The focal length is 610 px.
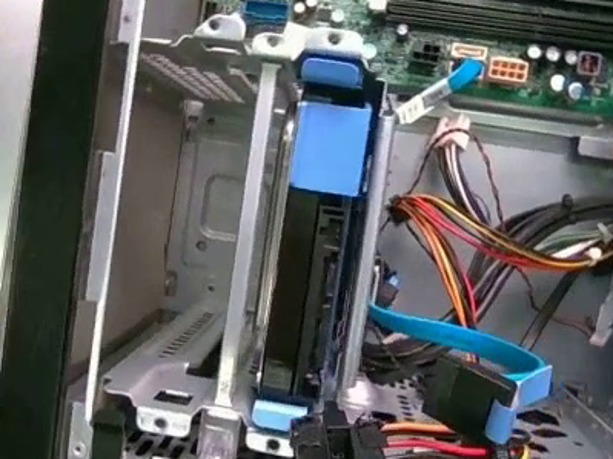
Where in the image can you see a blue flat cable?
(473, 341)

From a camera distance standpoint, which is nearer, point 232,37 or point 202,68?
point 232,37

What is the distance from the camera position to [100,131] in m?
0.17

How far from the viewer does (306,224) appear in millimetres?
189

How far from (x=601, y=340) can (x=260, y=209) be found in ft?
0.74

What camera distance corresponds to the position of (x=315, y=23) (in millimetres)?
317

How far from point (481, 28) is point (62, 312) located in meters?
0.24

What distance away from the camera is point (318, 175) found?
0.18 m

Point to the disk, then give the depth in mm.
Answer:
[312,287], 190 mm

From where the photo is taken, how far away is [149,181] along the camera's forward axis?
284mm

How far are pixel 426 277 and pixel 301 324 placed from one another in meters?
0.16

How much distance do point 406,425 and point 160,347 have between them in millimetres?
115

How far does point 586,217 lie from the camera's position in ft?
0.90

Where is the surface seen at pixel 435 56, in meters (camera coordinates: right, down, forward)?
(0.065, -0.088, 0.307)

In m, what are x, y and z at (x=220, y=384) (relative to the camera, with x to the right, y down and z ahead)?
(-0.027, 0.049, 0.192)

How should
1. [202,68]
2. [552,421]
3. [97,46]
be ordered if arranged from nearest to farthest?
[97,46] → [202,68] → [552,421]

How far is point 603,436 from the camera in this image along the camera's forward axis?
10.37 inches

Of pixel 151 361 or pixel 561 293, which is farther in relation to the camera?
pixel 561 293

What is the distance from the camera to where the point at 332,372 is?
200 mm
